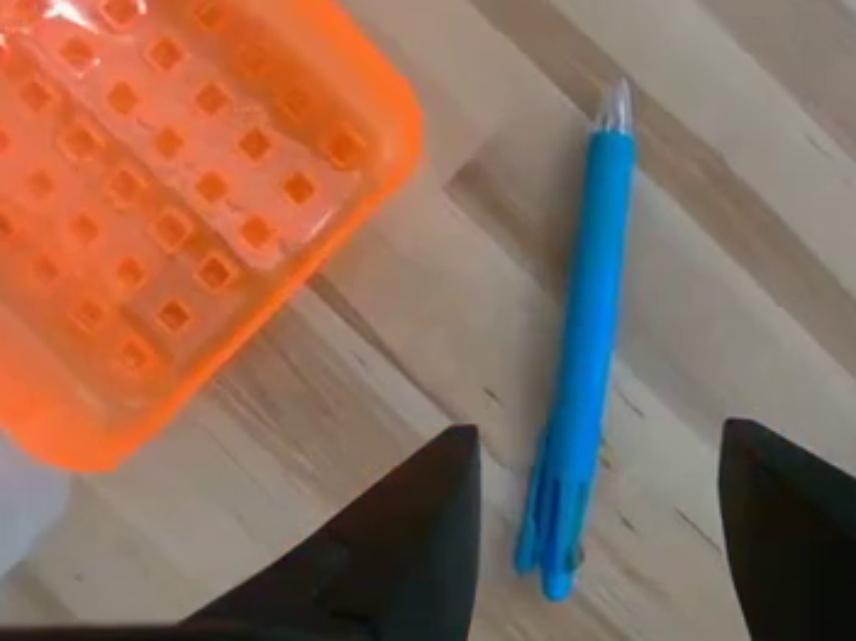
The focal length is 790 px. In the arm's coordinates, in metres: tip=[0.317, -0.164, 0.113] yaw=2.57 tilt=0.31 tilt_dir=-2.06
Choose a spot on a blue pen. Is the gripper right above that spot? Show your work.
Blue pen: at (574, 339)
Spot straight below the gripper: (570, 367)
Gap right in the image ≈ 0.001 m
Gap up in the image ≈ 0.006 m
Image right, in the arm's axes = (cos(yaw), sin(yaw)) = (cos(2.57), sin(2.57)) = (-0.841, 0.541)
Image up, in the arm's axes = (-sin(yaw), cos(yaw)) = (-0.541, -0.841)
Move = gap right × image right + gap up × image up = 0.001 × (-0.841, 0.541) + 0.006 × (-0.541, -0.841) = (-0.004, -0.005) m
Goal = tip + move = (0.317, -0.164) + (-0.004, -0.005) = (0.313, -0.169) m
Distance to move = √((-0.004)² + (-0.005)²) = 0.006 m
Lined up (within 0.02 m)? 0.006 < 0.02, so yes
